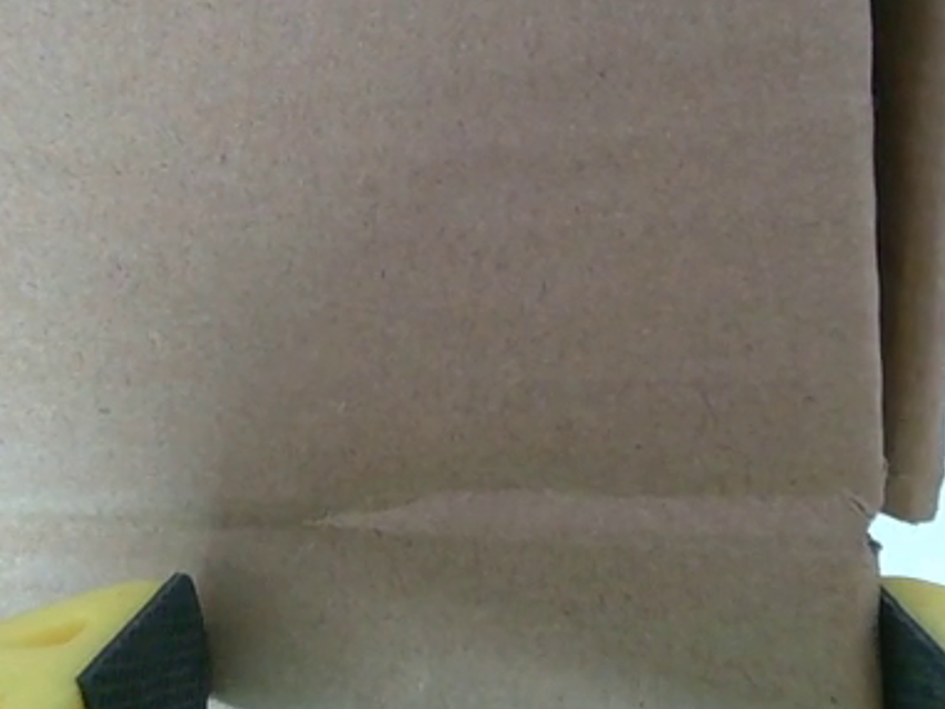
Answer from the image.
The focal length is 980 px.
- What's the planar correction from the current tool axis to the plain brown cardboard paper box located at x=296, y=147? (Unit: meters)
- Left by 0.019m and up by 0.045m.
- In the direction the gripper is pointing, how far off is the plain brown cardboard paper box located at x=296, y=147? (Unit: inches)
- 0.4in.
